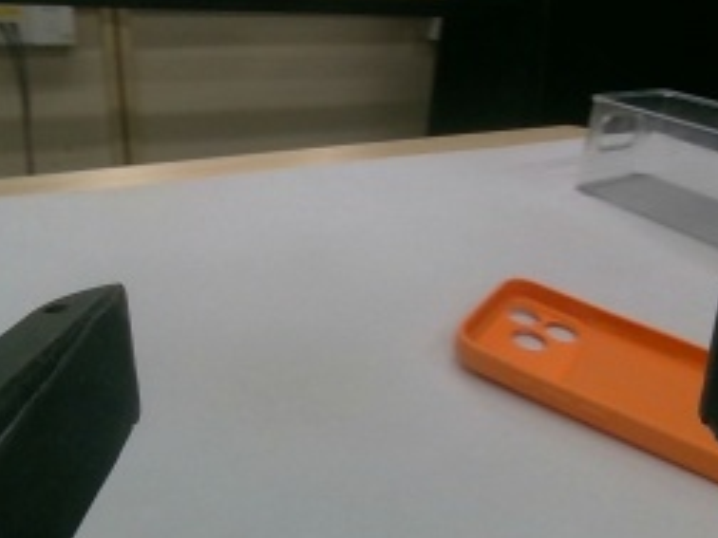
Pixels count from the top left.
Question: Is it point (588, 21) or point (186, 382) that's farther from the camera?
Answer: point (588, 21)

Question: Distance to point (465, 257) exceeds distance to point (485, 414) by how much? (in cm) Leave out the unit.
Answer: 12.3

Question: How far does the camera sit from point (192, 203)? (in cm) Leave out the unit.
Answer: 39.8

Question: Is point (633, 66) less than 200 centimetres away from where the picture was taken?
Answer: yes

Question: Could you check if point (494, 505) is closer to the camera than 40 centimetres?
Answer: yes

